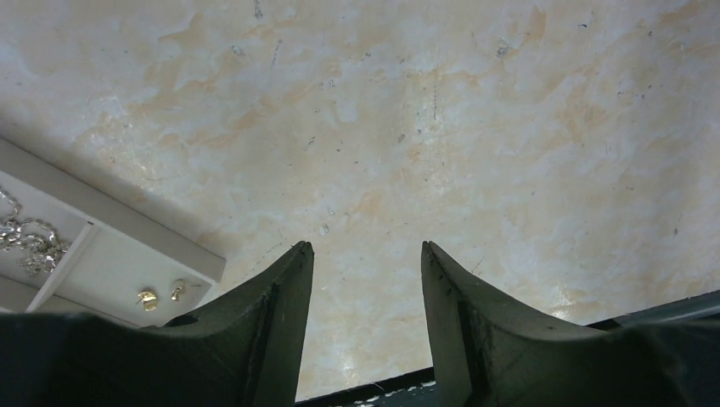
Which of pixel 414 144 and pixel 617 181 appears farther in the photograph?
pixel 617 181

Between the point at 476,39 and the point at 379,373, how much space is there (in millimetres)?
284

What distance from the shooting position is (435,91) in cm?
24.2

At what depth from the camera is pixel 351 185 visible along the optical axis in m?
0.257

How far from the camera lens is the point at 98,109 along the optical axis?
212mm

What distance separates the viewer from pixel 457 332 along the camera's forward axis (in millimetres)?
90

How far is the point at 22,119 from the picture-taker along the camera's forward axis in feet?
0.678

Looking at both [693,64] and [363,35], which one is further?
[693,64]

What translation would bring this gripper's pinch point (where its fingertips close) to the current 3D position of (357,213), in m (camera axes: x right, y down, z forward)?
(-0.006, -0.012, 0.117)

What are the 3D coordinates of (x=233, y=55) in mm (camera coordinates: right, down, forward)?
(-77, -87, 213)

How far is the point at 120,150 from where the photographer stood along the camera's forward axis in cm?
22.2

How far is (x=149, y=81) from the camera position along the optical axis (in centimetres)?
21.1

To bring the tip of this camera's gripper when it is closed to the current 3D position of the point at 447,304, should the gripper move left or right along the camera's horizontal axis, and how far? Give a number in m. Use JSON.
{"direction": "right", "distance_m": 0.022}

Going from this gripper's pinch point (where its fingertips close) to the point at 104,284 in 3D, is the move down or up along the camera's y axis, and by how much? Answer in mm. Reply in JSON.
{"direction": "down", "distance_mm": 36}

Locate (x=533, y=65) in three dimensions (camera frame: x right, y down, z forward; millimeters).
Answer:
(113, -93, 247)

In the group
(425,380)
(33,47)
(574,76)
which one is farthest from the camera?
(425,380)

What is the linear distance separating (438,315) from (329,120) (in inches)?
6.25

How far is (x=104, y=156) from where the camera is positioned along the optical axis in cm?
22.2

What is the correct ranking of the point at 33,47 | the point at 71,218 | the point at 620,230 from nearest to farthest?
the point at 33,47 → the point at 71,218 → the point at 620,230

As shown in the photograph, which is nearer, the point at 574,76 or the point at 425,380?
the point at 574,76

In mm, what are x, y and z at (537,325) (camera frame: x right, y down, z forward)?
(33, 23, 70)

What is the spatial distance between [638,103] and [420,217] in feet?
0.605

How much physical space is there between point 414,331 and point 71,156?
0.918ft

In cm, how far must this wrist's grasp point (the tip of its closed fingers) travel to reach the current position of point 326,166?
11.3

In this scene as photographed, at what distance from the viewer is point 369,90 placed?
0.235 m

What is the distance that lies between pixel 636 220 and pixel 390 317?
0.753 feet

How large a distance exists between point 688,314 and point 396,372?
307mm
